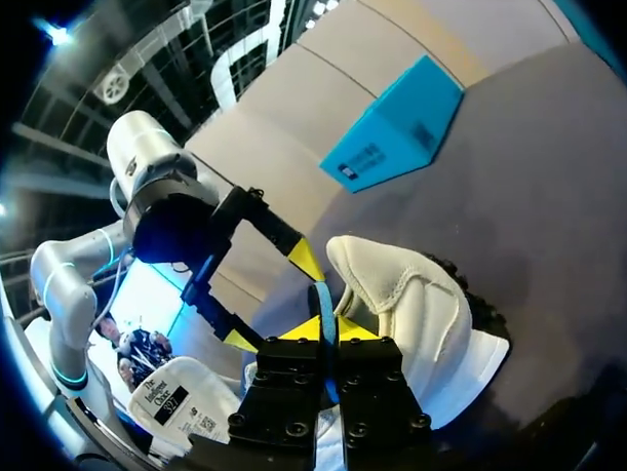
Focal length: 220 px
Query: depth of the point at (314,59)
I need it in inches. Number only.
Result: 58.2
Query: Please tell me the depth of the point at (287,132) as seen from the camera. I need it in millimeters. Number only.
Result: 1724
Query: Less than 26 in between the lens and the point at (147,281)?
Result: no
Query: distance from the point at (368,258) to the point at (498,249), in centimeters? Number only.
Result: 13.2
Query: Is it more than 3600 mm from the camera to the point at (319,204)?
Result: no
